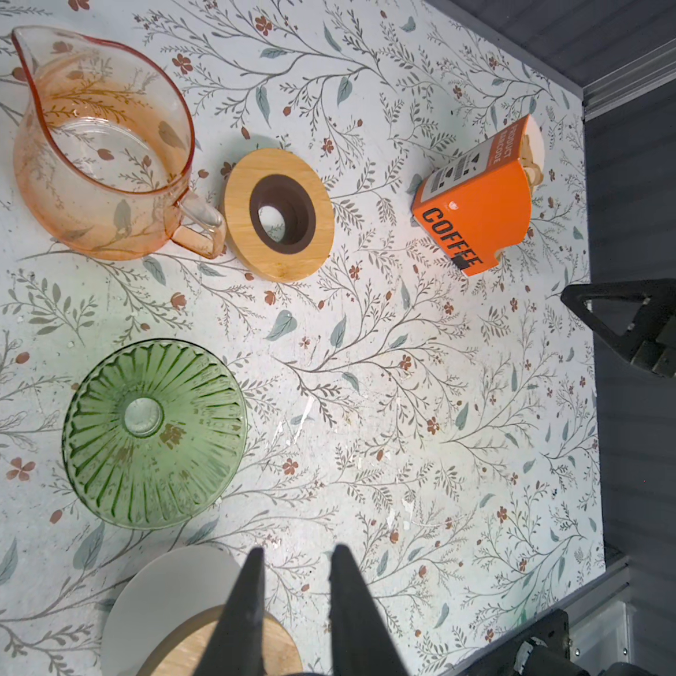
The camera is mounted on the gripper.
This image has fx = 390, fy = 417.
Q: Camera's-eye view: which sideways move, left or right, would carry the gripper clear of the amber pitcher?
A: right
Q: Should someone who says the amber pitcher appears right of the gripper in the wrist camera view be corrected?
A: yes
